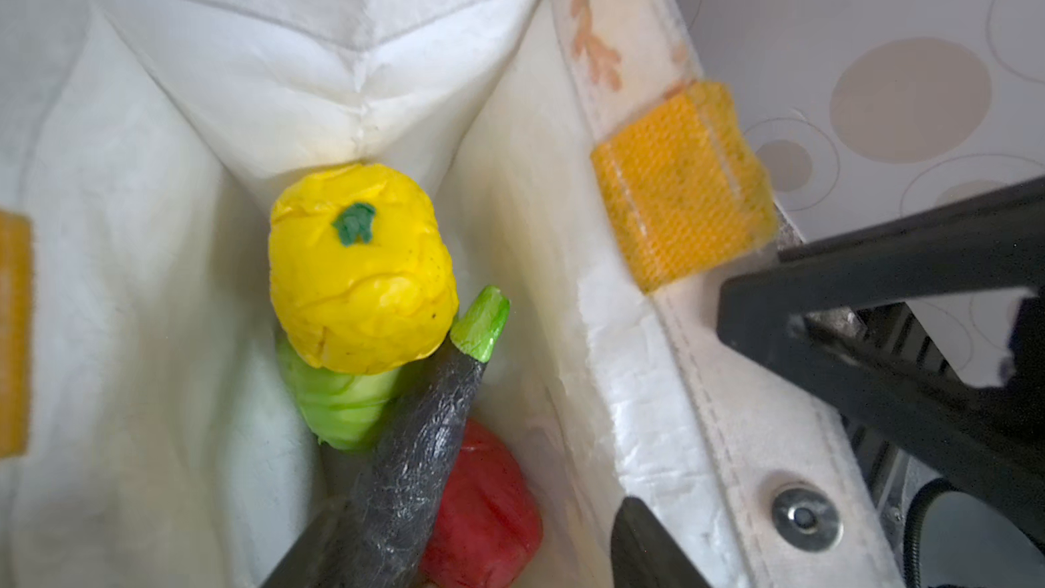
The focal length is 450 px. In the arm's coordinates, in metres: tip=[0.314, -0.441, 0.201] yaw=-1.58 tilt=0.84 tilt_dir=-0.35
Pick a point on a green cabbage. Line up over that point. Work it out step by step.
Green cabbage: at (344, 407)
Where the gripper would land: (405, 486)
Offset right in the image ≈ -0.022 m
Offset up in the image ≈ 0.027 m
Image right, in the arm's axes = (cos(yaw), sin(yaw)) = (cos(-1.58), sin(-1.58)) = (-0.009, -1.000)
Image up, in the arm's axes = (-sin(yaw), cos(yaw)) = (1.000, -0.009)
Move = offset right × image right + offset up × image up = -0.022 × (-0.009, -1.000) + 0.027 × (1.000, -0.009) = (0.027, 0.022) m
New position = tip + move = (0.314, -0.441) + (0.027, 0.022) = (0.341, -0.419) m
Distance to move = √(0.027² + 0.022²) = 0.035 m
Lined up before the move (within 0.02 m)? 0.035 ≥ 0.02, so no
